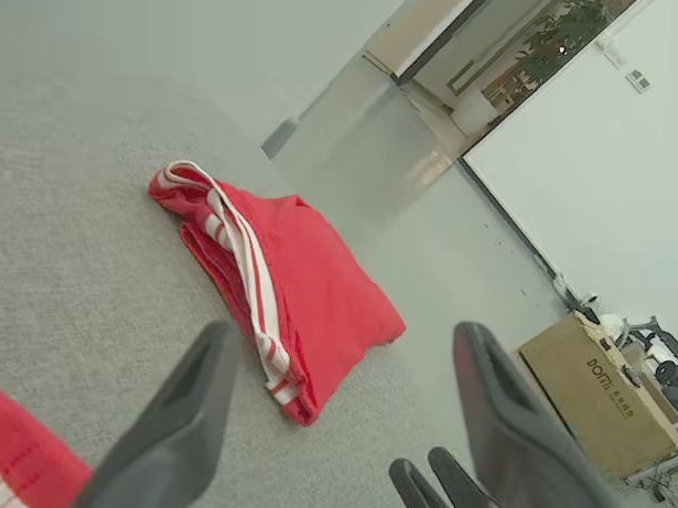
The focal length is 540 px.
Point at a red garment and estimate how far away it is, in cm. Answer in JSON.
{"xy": [311, 309], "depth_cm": 37.0}
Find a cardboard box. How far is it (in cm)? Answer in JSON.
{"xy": [605, 406], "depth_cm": 183.3}
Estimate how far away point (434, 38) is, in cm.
405.2
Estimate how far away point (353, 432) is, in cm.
36.5
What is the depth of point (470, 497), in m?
0.238
